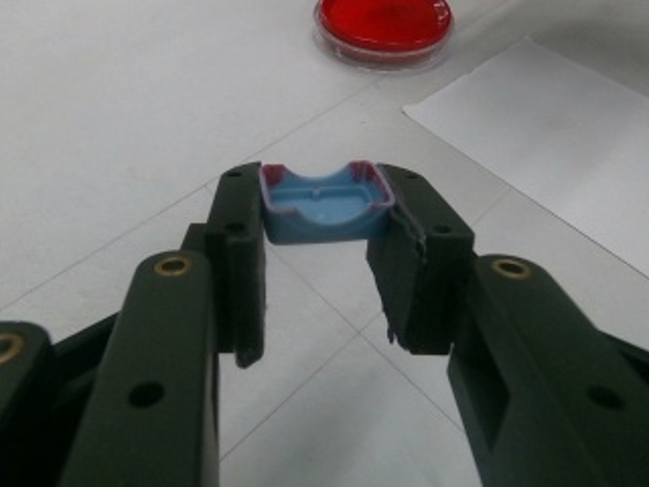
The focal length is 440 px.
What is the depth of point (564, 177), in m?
0.199
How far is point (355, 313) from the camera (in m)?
0.159
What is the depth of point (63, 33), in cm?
26.1
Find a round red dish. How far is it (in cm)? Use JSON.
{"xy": [382, 25], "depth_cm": 24.6}
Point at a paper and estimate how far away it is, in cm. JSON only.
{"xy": [593, 149], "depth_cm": 20.9}
